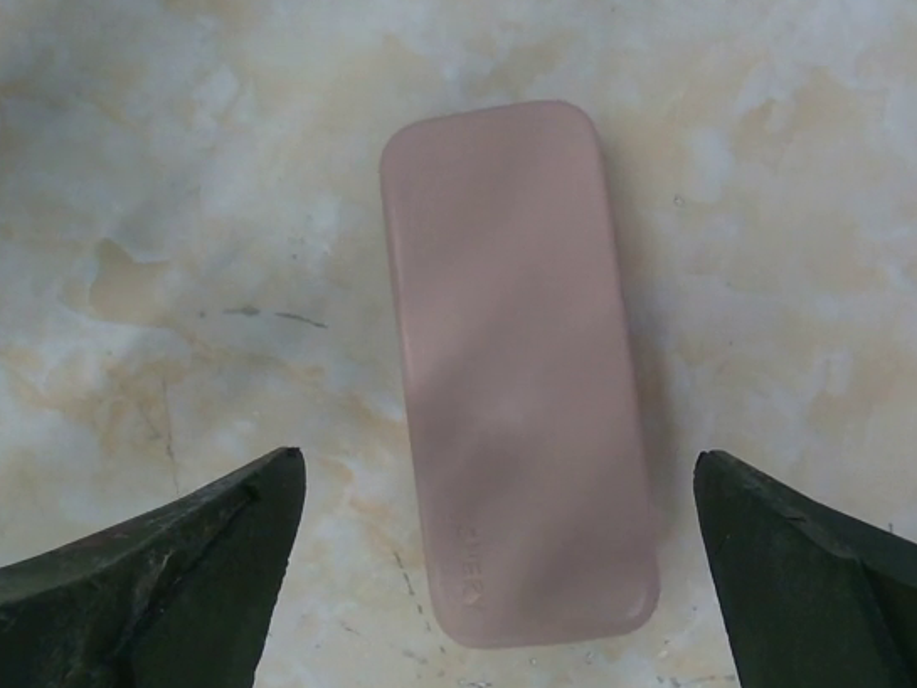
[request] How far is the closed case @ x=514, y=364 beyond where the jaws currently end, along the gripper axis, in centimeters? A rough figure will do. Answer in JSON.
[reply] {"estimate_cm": 5}
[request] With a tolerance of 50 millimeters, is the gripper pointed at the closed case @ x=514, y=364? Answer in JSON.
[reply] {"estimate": true}
